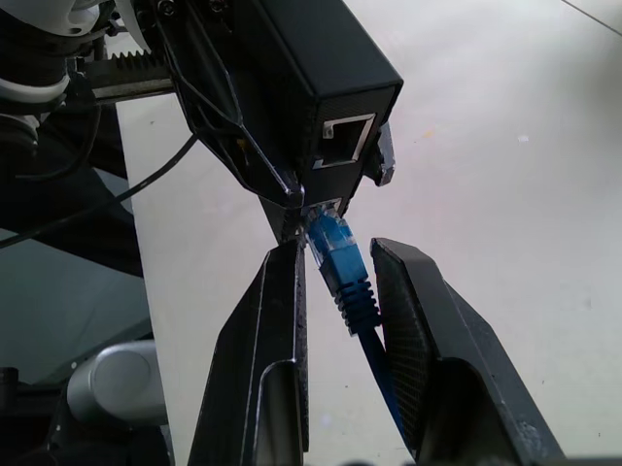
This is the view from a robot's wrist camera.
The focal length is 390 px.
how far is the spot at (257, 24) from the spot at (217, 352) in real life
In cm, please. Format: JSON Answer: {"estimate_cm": 7.3}
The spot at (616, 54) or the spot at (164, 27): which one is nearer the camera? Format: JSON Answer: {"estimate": "spot at (164, 27)"}
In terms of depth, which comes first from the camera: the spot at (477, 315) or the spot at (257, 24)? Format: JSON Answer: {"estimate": "spot at (477, 315)"}
